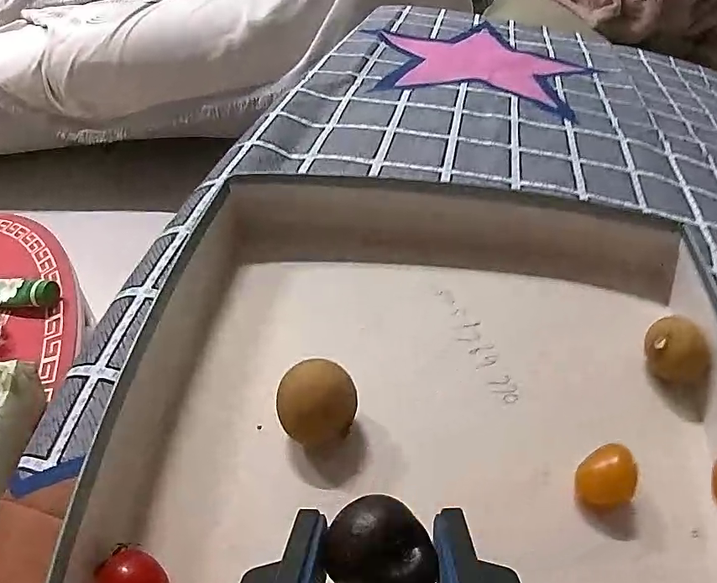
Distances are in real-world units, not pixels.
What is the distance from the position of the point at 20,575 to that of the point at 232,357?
11.4 cm

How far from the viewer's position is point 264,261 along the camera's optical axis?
0.23 metres

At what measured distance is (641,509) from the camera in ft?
0.47

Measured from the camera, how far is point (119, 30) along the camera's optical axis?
1010mm

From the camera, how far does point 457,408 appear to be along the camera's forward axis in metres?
0.17

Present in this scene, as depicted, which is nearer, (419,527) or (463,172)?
(419,527)

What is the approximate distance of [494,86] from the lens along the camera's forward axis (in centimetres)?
38.6

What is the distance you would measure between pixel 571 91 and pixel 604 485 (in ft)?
1.18

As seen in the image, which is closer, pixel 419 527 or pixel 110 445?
pixel 419 527

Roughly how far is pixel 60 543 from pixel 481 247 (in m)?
0.20

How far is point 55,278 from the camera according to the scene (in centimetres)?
53.5

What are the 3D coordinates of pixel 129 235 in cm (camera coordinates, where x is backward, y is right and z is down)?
(-116.8, -54.9, -15.3)

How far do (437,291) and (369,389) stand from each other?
0.06 m

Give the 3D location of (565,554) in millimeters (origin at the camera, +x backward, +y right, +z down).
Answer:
(-134, 64, 78)

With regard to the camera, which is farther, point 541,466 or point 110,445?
point 541,466

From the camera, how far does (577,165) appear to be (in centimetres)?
30.0

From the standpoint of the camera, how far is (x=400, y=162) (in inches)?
11.65

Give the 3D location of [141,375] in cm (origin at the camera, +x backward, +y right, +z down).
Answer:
(-15.5, -7.0, 2.5)

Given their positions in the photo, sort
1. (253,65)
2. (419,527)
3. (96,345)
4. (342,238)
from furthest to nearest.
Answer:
(253,65) → (342,238) → (96,345) → (419,527)

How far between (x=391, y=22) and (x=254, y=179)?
0.37 metres

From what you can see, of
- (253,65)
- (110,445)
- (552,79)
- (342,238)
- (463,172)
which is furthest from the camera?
(253,65)

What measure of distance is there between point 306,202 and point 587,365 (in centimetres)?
13.7

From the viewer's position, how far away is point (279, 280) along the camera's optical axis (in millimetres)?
222
